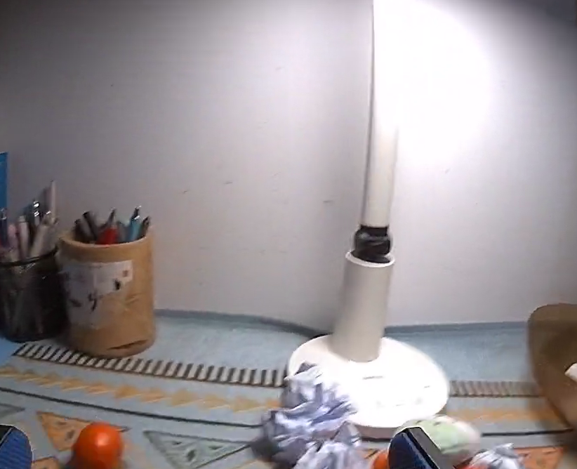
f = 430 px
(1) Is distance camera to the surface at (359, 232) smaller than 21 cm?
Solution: No.
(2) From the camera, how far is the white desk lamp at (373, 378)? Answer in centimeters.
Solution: Approximately 38.1 cm.
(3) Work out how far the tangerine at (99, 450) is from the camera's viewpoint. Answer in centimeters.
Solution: Approximately 23.5 cm.
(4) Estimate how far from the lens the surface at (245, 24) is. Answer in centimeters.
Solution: Approximately 41.4 cm.
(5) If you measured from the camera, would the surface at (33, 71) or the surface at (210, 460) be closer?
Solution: The surface at (210, 460).
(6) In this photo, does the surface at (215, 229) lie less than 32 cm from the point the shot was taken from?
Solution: No.
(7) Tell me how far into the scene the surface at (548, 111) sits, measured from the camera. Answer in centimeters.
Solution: Approximately 42.8 cm.
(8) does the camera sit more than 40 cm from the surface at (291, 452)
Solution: No.
